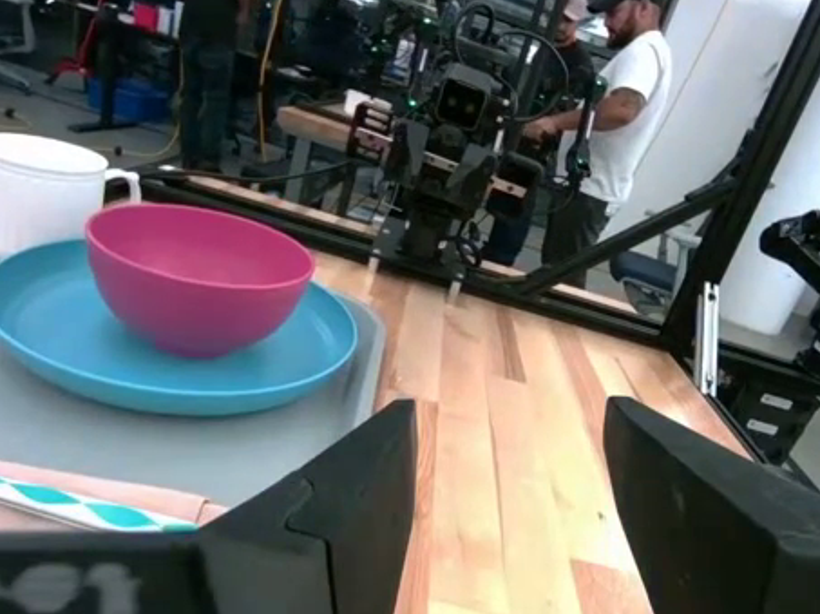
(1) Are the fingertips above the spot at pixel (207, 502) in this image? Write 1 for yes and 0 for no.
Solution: 1
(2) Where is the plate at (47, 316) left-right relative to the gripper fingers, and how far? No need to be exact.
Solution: 315 mm to the left
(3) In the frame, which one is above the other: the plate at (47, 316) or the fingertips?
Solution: the plate at (47, 316)
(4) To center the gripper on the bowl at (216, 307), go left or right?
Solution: left
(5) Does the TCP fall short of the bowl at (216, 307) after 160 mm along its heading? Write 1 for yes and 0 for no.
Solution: 1
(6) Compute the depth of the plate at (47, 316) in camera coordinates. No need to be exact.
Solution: 423 mm
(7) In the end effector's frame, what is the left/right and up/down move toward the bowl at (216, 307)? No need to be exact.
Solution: 173 mm to the left; 65 mm down
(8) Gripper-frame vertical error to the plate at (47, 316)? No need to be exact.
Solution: 84 mm down
